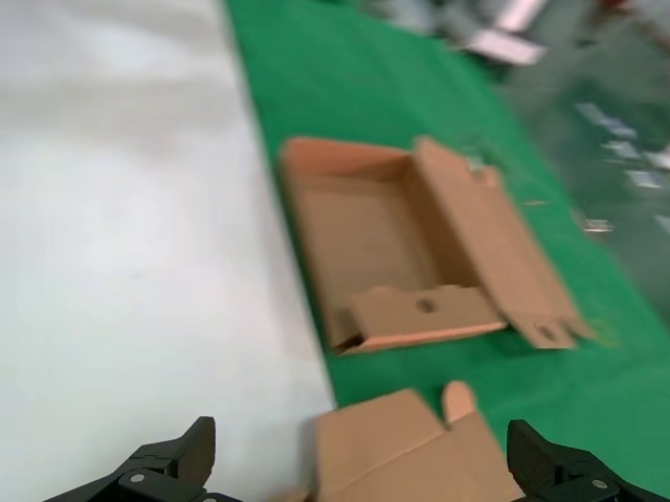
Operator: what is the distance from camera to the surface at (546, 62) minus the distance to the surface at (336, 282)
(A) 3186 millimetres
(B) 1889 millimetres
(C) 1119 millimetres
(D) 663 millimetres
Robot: (A)
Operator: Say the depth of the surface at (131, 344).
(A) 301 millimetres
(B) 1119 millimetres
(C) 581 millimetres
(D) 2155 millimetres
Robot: (A)
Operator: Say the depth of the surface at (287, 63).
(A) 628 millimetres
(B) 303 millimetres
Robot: (A)
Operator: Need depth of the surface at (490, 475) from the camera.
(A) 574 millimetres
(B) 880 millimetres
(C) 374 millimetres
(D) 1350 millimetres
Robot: (C)
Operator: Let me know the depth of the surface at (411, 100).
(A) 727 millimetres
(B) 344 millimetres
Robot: (A)
